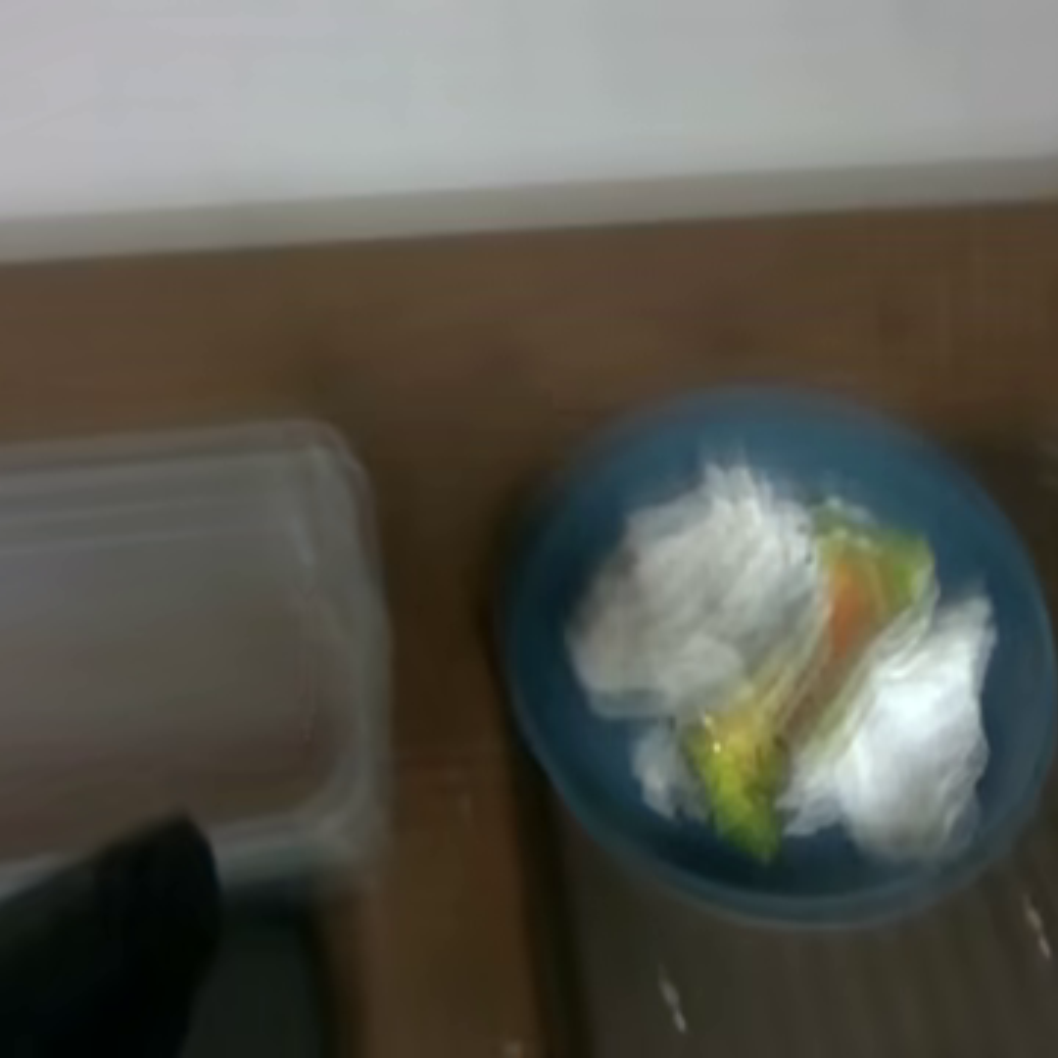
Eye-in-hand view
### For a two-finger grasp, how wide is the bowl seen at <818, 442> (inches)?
approximately 7.9 in

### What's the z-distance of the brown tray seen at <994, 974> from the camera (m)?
approximately 0.339 m

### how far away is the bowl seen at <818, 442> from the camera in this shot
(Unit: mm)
approximately 399 mm

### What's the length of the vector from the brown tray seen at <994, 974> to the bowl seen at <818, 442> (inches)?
approximately 8.3 in

